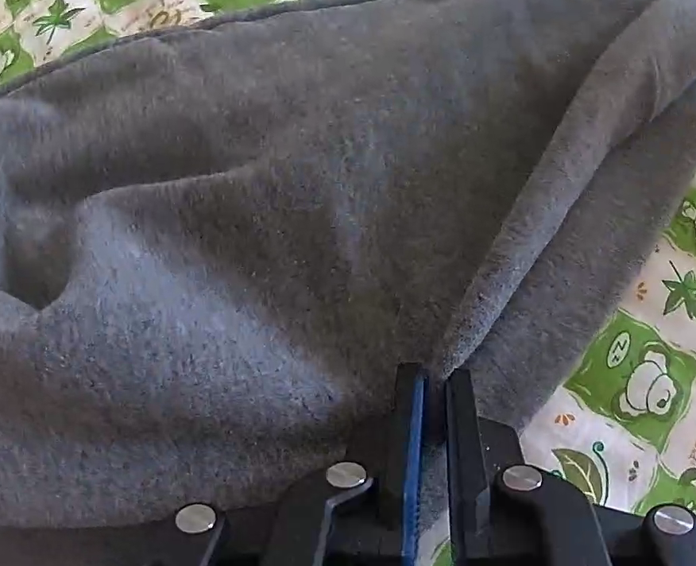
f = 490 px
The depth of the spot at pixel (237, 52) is 0.161 meters.
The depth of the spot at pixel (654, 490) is 0.115 meters.
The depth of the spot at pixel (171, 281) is 0.119 meters.
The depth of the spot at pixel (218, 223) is 0.127 meters.
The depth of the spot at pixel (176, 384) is 0.110 meters.
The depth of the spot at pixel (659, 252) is 0.143 meters.
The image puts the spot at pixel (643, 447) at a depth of 0.120 meters.
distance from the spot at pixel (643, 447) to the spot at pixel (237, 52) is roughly 0.188 meters
